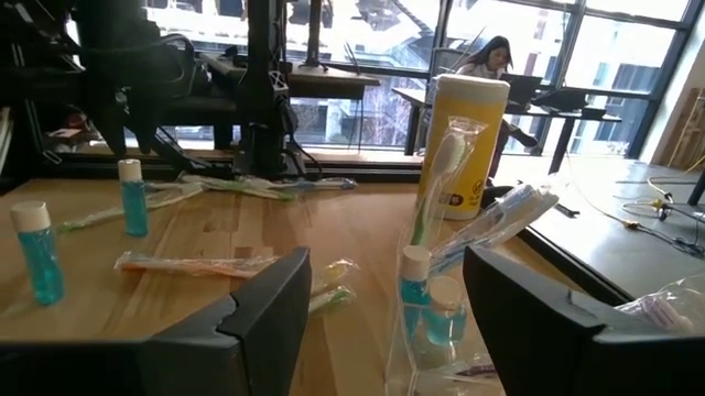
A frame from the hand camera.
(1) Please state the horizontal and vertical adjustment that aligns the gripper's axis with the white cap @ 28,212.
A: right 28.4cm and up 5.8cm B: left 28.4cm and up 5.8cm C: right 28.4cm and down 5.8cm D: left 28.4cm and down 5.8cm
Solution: D
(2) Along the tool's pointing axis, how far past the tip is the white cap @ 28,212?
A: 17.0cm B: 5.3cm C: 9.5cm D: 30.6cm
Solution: A
